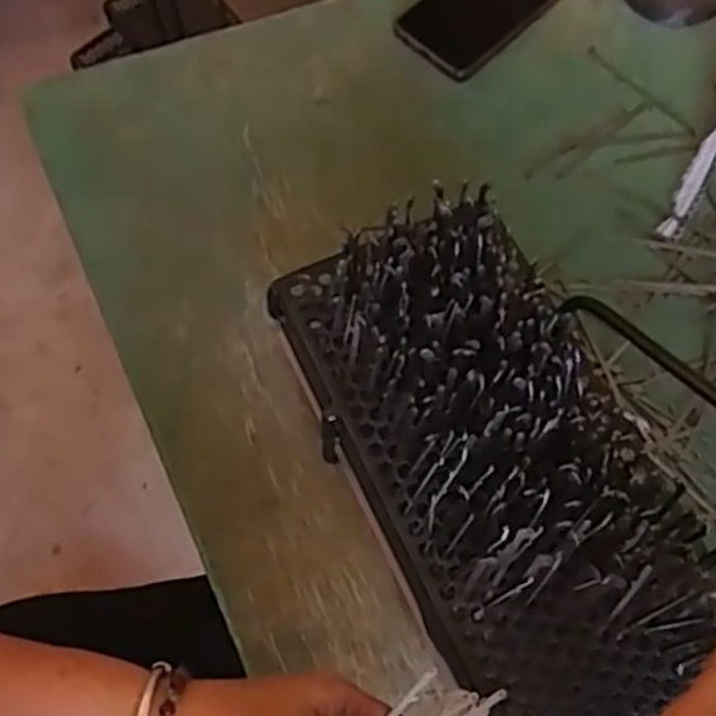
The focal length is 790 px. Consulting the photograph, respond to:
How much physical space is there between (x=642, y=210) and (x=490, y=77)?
164 mm

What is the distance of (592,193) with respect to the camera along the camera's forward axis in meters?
0.609

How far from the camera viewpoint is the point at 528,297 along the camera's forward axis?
16.39 inches

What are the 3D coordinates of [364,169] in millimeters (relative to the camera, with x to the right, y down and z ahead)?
(5, -139, 604)

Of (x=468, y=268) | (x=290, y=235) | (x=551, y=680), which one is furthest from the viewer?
(x=290, y=235)

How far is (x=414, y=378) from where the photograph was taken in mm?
401

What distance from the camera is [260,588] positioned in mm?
462

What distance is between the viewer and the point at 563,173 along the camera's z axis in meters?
0.614

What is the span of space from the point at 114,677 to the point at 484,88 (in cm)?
51.6

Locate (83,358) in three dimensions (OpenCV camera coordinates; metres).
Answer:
(-0.406, 0.002, 1.196)

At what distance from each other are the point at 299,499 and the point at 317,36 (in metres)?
0.377

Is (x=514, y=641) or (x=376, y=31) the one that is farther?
(x=376, y=31)

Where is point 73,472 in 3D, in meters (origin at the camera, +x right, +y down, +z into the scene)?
(-0.406, 0.164, 1.139)

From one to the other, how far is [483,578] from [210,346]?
25.0 centimetres

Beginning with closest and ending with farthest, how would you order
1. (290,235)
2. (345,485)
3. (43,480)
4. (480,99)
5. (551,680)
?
(551,680) → (345,485) → (290,235) → (480,99) → (43,480)

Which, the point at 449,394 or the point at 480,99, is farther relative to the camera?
the point at 480,99

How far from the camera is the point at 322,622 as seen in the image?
45.5 centimetres

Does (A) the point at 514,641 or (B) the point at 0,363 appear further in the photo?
(B) the point at 0,363

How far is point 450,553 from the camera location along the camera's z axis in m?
0.392

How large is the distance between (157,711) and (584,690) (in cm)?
20.9

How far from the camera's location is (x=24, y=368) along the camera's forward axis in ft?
3.934

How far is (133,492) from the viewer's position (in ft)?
3.665

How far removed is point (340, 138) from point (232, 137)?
80mm
